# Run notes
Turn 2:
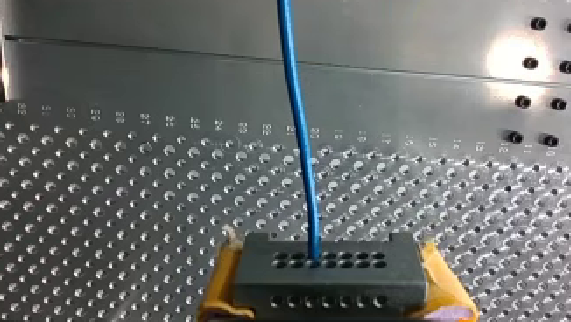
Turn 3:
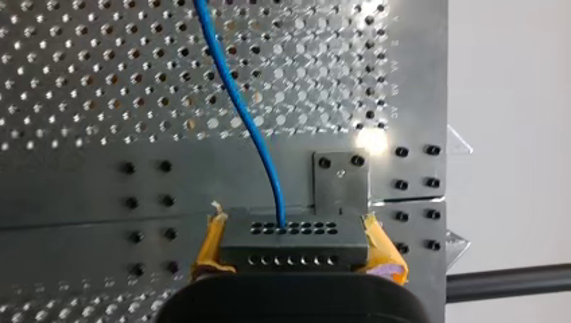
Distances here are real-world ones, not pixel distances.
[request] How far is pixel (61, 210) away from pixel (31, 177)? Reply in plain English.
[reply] I get 3.6 centimetres.
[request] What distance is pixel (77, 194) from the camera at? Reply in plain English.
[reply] I'd say 34.9 centimetres.
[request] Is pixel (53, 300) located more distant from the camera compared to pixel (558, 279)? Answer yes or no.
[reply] No.
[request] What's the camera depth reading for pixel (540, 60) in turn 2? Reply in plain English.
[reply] Approximately 41.4 centimetres.
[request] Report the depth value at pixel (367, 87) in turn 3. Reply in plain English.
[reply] It's roughly 36.0 centimetres from the lens.
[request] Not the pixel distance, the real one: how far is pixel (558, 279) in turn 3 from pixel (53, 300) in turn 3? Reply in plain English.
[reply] They're about 50.3 centimetres apart.
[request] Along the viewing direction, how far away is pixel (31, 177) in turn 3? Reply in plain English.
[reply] Estimated at 34.4 centimetres.
